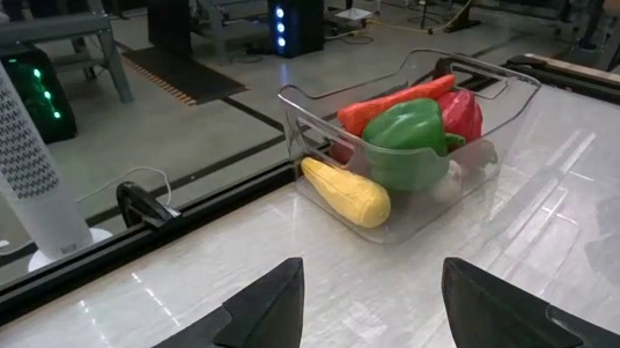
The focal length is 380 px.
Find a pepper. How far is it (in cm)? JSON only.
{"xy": [406, 128], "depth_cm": 32.4}
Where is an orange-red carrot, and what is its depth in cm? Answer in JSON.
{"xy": [360, 113], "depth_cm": 40.7}
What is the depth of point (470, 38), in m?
3.807
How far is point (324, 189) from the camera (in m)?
0.378
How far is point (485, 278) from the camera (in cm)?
8.9
